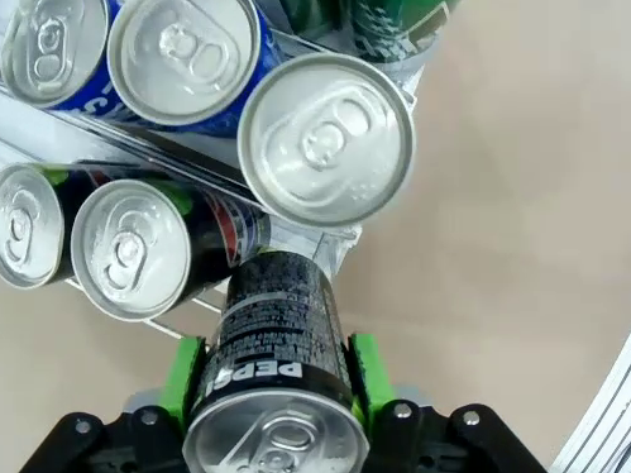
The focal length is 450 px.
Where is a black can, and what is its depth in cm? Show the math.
Position in the image: (154, 240)
Endpoints: (135, 180), (196, 291)
Size in the image = sqrt((196 - 135)^2 + (291 - 180)^2) = 127 px
Physical size ≈ 4.7 cm
Distance = focal length * physical size / size in the image = 450 * 4.7 / 127 = 16.7 cm
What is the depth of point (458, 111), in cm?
25.7
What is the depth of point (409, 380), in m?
0.278
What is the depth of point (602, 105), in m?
0.241
